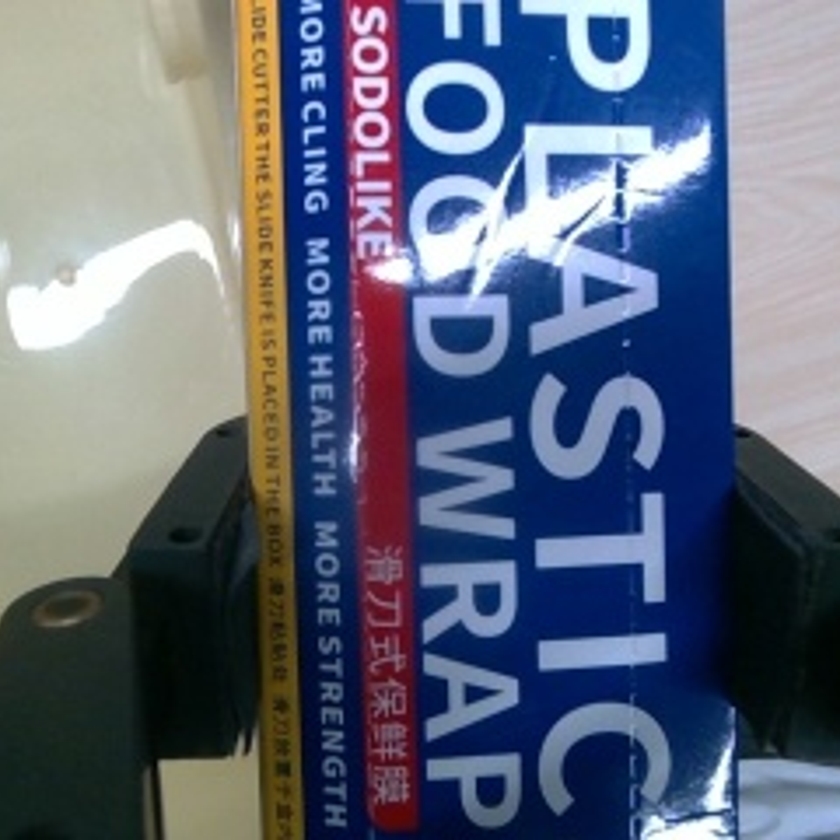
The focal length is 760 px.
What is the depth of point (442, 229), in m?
0.081
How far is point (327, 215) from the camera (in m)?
0.081
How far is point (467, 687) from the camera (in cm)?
8.1
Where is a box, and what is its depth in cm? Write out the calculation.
Pixel: (484, 162)
Endpoints: (253, 424), (729, 412)
Size in the image = sqrt((729 - 253)^2 + (424 - 412)^2) = 476 px
Physical size ≈ 5.2 cm
Depth = focal length * physical size / size in the image = 760 * 5.2 / 476 = 8.3 cm
